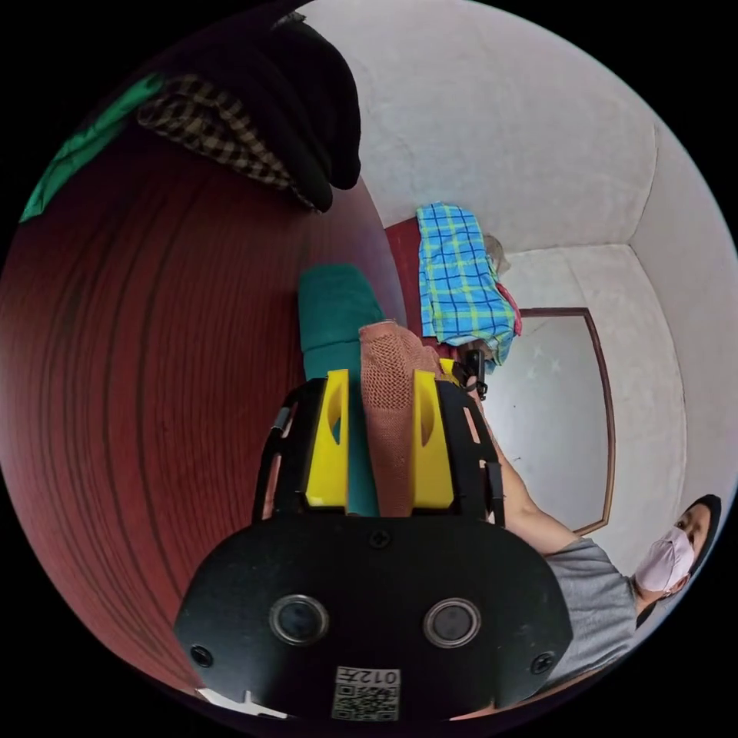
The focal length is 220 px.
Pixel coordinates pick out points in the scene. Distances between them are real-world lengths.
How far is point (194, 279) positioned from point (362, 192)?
65.0 cm

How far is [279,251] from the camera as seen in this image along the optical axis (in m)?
0.228

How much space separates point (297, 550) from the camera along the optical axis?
1.69 inches

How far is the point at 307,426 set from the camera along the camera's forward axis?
0.284ft

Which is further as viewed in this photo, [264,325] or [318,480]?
[264,325]

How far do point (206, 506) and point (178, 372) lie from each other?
0.107 m

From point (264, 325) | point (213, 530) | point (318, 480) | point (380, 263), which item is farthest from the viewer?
point (380, 263)

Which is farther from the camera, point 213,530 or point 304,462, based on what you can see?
point 213,530

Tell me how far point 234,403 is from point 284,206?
0.882 feet

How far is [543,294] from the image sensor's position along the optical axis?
1.285m

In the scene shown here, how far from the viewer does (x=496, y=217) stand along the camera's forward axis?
3.641 ft

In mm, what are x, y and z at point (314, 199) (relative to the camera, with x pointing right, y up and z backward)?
(-80, 249, -242)

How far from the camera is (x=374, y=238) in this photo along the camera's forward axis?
568 mm

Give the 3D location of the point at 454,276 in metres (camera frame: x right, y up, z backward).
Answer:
(0.436, 0.512, -1.011)

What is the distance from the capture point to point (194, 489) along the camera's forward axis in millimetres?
117

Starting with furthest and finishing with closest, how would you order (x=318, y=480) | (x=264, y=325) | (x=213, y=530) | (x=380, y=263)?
(x=380, y=263) > (x=264, y=325) > (x=213, y=530) > (x=318, y=480)

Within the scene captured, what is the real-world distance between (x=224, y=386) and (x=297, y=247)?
0.212 metres

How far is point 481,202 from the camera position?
1.023 metres

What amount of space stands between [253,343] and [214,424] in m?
0.085

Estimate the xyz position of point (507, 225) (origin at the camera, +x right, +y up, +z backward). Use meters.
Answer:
(0.993, 1.082, -1.159)

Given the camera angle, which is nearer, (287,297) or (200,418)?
(200,418)

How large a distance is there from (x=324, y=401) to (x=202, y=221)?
0.206 m

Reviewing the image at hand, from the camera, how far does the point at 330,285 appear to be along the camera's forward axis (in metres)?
0.215
